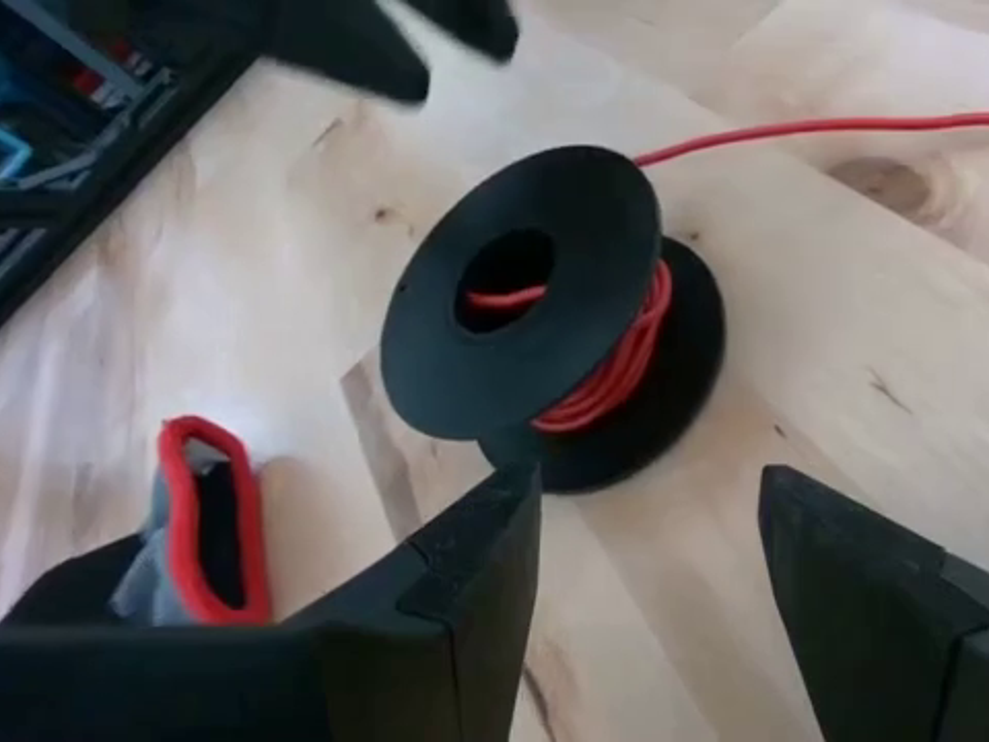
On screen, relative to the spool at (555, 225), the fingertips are lower.
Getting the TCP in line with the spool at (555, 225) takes 1.8 centimetres left and 3.7 centimetres up.
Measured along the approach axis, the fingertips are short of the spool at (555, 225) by 3.7 centimetres.
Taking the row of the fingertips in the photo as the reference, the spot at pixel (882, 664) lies below it.
